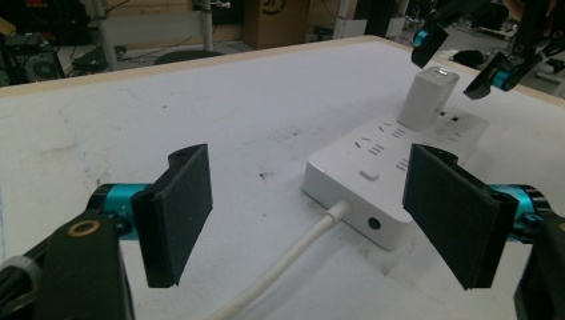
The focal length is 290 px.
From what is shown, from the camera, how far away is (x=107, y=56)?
4.923 ft

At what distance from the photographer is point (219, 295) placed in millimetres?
164

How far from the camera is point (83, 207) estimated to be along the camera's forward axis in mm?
202

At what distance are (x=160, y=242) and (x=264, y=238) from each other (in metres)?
0.130

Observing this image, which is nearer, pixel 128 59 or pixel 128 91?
pixel 128 91

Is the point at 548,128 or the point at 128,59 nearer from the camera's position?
the point at 548,128

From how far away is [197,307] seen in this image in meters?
0.157

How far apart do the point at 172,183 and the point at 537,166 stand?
37.9cm

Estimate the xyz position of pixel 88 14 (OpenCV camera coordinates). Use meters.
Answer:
(-1.363, -1.026, 2.014)

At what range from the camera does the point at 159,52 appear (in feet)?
7.001

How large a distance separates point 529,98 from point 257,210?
1.664 ft

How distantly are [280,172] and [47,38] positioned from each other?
2.469 m

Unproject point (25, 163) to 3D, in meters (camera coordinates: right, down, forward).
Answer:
(-0.206, 0.003, 0.230)

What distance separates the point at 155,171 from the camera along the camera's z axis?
9.37 inches

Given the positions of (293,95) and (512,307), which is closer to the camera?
(512,307)

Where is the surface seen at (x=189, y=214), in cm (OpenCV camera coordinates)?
(-2.8, 1.6, 8.8)

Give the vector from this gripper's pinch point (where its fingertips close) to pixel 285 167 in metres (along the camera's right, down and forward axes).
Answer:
(-0.007, -0.001, 0.147)

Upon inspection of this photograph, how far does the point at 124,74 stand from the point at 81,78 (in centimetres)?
4.9

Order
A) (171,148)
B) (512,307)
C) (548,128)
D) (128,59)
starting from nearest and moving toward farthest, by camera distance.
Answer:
(512,307), (171,148), (548,128), (128,59)

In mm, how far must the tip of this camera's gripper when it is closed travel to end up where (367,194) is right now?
99

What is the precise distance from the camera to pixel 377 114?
363 millimetres

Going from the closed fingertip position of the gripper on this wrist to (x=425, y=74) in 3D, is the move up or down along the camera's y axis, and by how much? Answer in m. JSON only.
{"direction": "up", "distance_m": 0.088}

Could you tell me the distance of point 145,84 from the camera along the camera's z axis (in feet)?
1.188

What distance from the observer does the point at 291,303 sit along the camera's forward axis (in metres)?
0.164

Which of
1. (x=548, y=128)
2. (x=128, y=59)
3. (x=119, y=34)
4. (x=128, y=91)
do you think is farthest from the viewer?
(x=128, y=59)

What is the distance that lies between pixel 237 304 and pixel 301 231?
69 millimetres

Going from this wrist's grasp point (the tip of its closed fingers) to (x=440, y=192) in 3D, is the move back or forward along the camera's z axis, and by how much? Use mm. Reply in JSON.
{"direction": "back", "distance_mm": 26}
